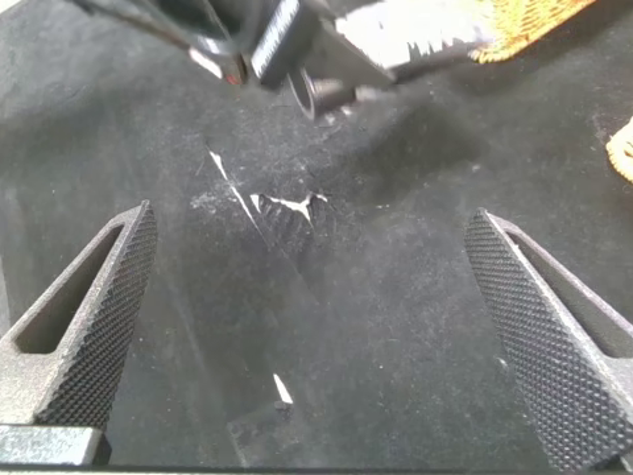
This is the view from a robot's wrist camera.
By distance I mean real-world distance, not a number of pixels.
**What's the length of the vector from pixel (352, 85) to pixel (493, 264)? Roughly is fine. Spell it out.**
Seventeen centimetres

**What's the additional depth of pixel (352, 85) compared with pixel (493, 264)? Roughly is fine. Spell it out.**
Fourteen centimetres

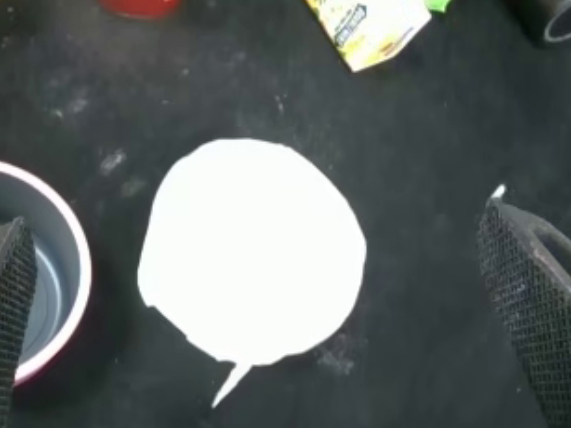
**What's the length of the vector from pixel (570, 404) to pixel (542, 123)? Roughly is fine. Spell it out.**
Thirty-seven centimetres

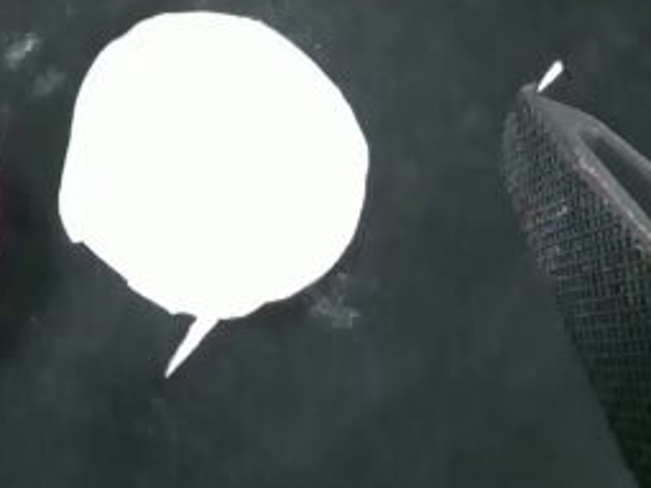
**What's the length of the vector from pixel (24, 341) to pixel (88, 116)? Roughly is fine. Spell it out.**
Eight centimetres

